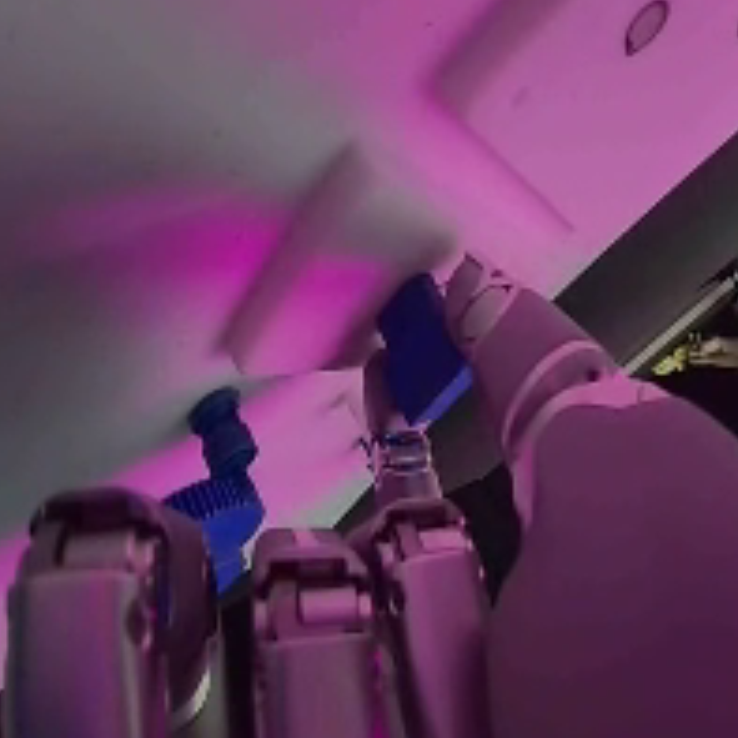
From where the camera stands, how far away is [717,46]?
4.23 inches

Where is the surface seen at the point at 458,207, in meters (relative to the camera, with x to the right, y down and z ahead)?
(0.021, -0.032, 0.121)

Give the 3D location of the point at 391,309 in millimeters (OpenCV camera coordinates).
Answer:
(6, -12, 132)

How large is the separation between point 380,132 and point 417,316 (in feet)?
0.136

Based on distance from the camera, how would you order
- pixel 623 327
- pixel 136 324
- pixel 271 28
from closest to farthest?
pixel 271 28
pixel 136 324
pixel 623 327

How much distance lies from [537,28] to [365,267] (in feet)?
0.178

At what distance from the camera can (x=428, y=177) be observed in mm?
107

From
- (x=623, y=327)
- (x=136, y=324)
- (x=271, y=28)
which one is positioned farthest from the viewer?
(x=623, y=327)

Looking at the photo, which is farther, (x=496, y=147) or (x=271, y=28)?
(x=496, y=147)

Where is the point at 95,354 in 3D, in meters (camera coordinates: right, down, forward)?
(-0.053, -0.004, 0.093)

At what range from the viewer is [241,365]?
0.117 m

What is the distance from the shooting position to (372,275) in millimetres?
119

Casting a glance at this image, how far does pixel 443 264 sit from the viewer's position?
0.135 m

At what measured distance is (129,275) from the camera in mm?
86

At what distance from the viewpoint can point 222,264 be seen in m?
0.099

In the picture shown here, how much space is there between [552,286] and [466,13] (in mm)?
138

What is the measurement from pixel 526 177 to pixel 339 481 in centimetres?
17.5

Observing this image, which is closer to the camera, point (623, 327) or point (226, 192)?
point (226, 192)

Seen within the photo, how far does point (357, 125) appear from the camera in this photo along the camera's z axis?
9.0cm

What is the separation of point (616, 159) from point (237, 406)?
12.4 centimetres

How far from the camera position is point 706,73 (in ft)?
0.387
